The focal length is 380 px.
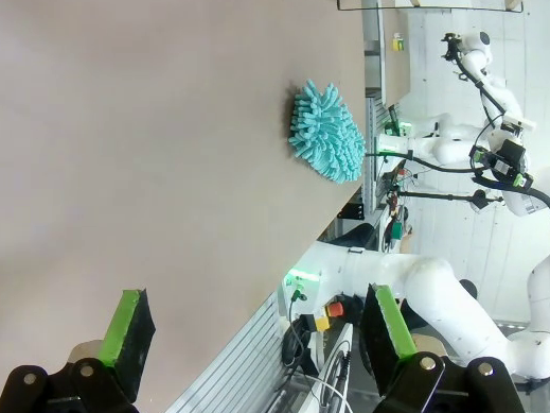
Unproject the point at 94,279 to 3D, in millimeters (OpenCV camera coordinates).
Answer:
(-127, 53, 249)

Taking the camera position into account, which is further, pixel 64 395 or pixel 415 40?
pixel 415 40

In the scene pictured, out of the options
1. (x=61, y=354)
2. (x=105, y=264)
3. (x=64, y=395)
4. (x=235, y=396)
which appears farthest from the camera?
(x=235, y=396)

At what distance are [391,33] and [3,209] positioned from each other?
196.1cm

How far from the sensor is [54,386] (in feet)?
0.270

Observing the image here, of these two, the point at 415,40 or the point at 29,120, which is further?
the point at 415,40

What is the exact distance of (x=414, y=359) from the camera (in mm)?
99

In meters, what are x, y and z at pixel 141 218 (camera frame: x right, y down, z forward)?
(-0.104, 0.009, 0.288)

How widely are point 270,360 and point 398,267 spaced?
1.233 feet

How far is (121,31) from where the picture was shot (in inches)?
9.51

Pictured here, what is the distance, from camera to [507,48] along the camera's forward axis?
2.362 m

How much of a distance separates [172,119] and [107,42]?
0.294ft

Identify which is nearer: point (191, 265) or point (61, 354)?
point (61, 354)

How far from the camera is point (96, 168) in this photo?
242 millimetres

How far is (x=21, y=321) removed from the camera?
0.194m

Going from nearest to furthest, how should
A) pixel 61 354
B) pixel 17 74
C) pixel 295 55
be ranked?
pixel 17 74, pixel 61 354, pixel 295 55

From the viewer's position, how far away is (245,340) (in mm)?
757

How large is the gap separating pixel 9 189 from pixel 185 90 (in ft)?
0.584

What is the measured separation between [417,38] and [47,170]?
3027 mm

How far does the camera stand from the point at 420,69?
2.716 meters

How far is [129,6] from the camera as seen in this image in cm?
24.3

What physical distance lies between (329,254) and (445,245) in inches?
103.58

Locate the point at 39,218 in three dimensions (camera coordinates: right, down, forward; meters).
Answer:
(-0.143, 0.008, 0.204)
